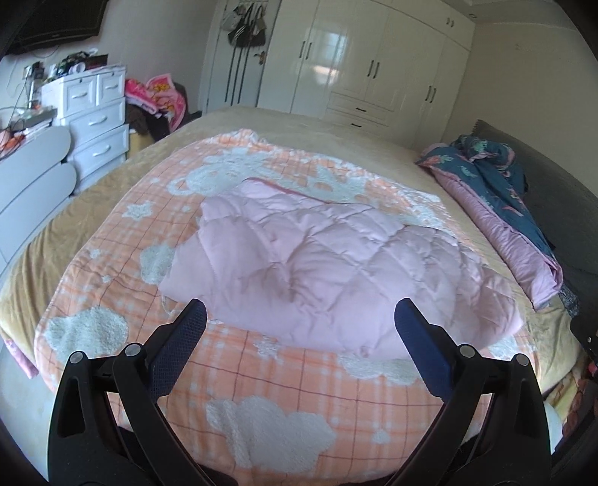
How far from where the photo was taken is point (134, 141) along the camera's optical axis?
3.927 ft

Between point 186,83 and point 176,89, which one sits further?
point 186,83

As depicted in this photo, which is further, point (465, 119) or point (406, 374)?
point (465, 119)

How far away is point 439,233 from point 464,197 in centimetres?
71.6

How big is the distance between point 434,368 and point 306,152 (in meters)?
0.847

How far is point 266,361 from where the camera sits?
10.04 inches

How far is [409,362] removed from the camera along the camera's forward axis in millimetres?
290

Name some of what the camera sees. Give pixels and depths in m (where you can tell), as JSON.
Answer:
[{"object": "pale pink quilted garment", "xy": [317, 263], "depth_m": 0.262}, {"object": "white table", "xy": [31, 180]}, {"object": "orange checked blanket", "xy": [261, 378], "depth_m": 0.237}]

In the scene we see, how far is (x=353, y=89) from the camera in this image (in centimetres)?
220.5

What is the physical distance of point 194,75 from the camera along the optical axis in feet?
7.517

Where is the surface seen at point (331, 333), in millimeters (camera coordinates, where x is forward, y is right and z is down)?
(226, 34, 94)

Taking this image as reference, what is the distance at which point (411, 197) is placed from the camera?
79.1 centimetres

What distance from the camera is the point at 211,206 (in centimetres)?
26.3

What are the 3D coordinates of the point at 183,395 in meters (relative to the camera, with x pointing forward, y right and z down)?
(0.191, -0.126, 0.167)

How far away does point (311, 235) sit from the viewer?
0.999 ft

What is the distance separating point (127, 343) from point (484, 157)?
1.742 metres

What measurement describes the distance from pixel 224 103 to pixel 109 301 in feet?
11.209

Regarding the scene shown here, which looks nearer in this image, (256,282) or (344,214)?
(256,282)
